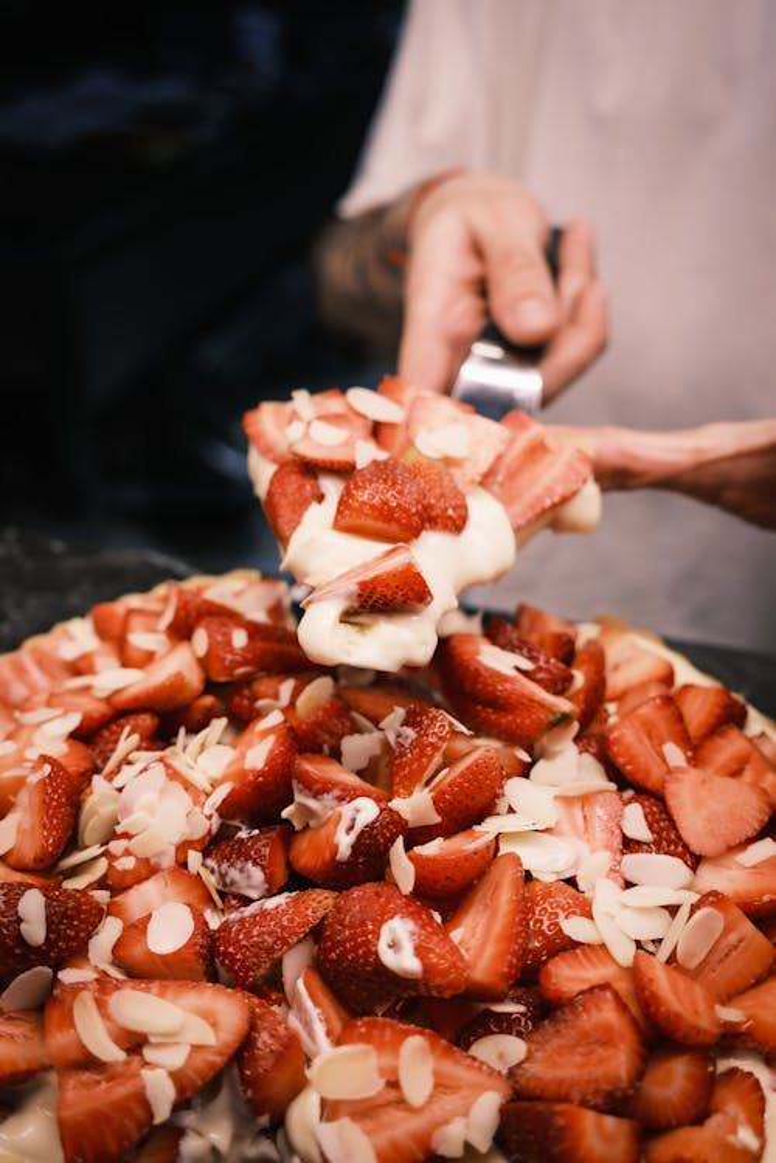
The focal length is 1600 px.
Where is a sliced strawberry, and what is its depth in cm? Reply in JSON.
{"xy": [387, 949], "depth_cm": 34.3}
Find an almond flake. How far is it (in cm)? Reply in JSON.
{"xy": [346, 1072], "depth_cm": 33.4}
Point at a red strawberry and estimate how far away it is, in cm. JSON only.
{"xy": [492, 929], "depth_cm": 35.5}
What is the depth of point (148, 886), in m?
0.373
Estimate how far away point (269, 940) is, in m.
0.355
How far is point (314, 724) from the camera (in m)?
0.399
